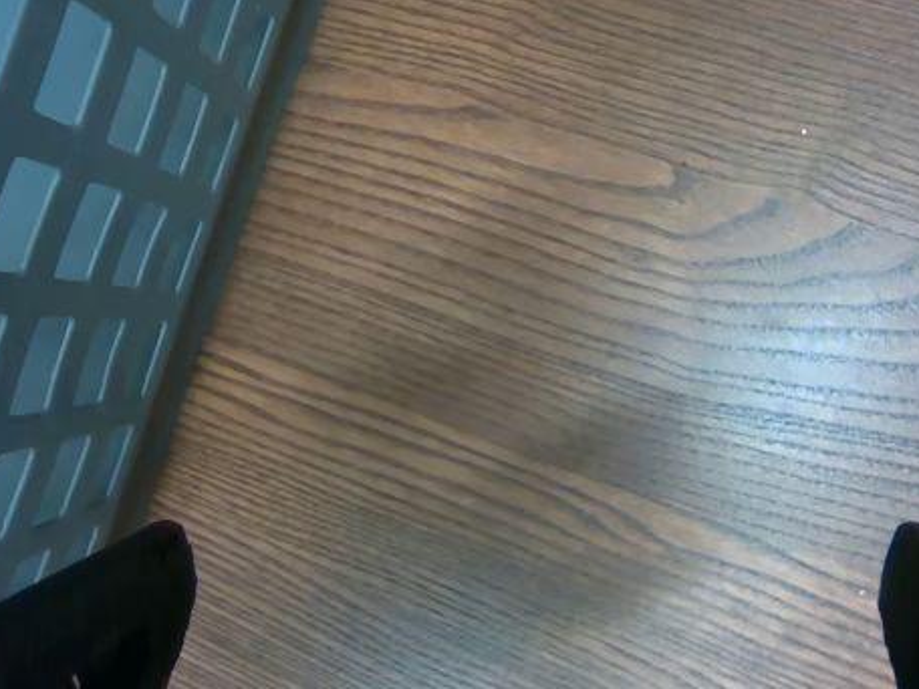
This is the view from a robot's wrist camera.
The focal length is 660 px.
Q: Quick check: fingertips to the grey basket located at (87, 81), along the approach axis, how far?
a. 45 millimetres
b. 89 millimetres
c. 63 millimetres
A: b
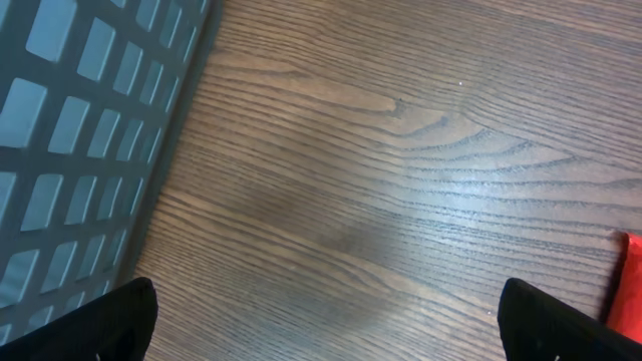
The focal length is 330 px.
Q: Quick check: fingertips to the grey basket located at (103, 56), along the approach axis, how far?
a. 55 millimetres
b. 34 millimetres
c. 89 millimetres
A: c
